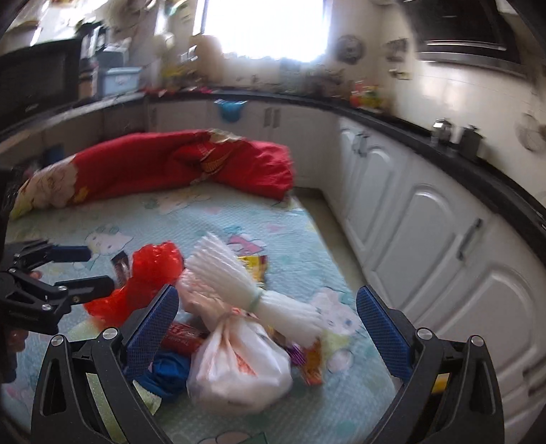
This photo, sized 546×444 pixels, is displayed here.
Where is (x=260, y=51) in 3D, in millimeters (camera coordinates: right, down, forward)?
(-94, -1444, 1447)

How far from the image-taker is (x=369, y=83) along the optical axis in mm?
1570

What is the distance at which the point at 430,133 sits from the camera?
0.86 metres

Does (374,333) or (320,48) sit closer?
(374,333)

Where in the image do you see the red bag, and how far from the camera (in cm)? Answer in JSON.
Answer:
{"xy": [145, 278], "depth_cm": 18.6}

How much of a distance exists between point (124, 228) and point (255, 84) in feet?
5.67

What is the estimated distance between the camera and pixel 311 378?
0.17 metres

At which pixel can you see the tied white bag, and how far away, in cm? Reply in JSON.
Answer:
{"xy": [238, 364], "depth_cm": 11.5}

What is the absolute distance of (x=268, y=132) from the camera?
136.1cm

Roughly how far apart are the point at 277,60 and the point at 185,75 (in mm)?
771

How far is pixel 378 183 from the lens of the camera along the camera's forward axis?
878mm

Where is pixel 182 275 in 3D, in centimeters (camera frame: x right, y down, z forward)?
(-8.8, 5.2, 19.6)

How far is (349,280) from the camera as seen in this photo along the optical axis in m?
1.01

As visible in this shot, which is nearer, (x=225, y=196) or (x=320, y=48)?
(x=225, y=196)

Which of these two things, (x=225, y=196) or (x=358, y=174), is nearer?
(x=225, y=196)

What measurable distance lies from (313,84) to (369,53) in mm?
690

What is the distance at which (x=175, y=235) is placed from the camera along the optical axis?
32.9cm

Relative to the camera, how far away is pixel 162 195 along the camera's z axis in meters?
0.42

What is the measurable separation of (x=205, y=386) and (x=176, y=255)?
0.428ft
